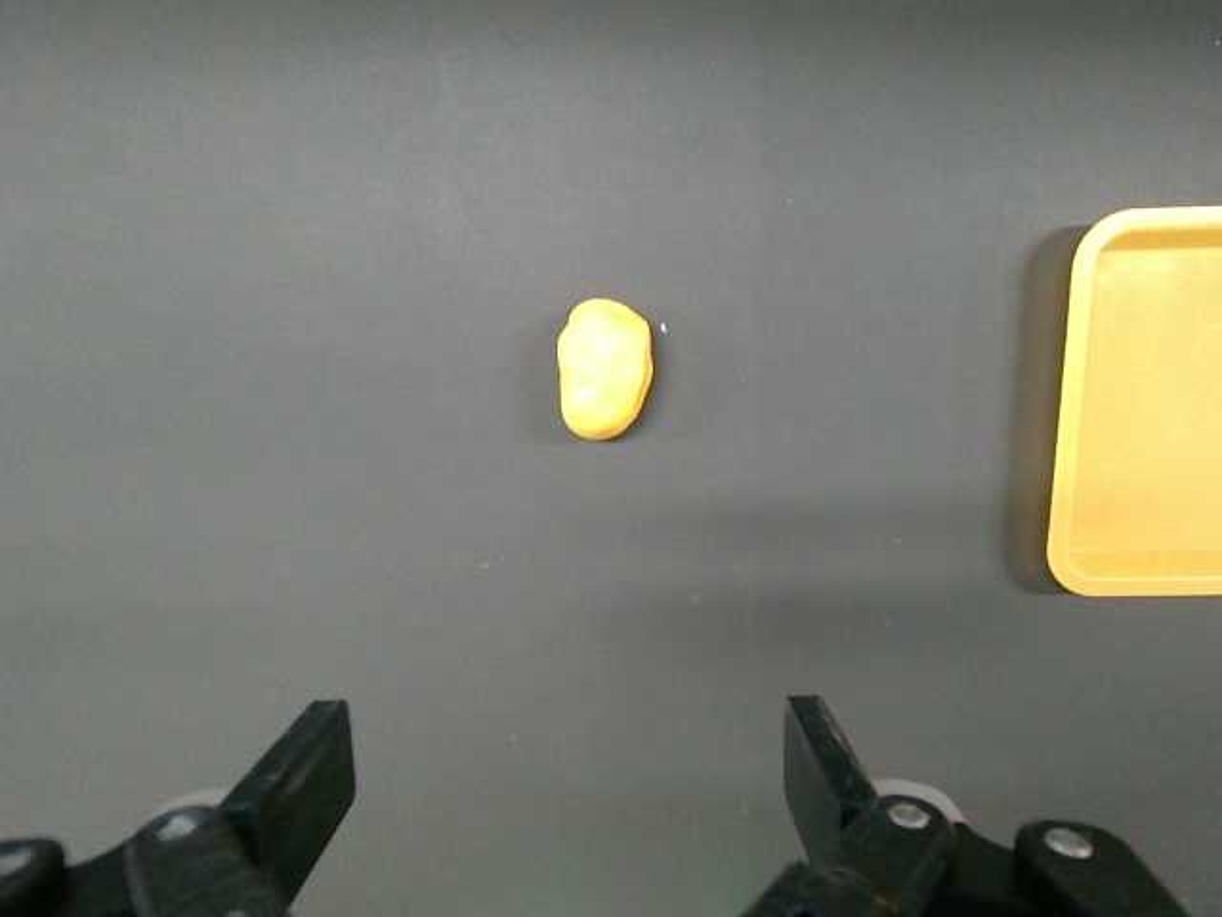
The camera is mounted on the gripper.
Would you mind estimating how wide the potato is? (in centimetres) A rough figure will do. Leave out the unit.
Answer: 6
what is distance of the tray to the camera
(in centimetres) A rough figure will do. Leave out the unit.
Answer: 52
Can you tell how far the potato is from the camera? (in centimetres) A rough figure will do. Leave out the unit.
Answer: 47
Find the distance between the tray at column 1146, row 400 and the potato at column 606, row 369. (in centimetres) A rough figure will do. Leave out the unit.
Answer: 38
